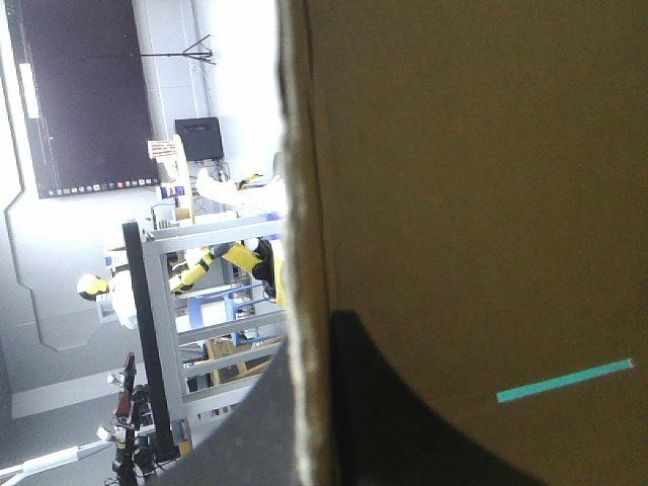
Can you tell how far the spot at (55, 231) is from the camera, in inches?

211.3 inches

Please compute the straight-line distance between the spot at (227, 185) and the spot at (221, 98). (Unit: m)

3.084 meters

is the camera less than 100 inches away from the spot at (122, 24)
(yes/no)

No

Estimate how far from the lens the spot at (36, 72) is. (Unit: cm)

512.2 centimeters

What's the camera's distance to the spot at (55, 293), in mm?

5451 millimeters

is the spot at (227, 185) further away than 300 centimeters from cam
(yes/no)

No

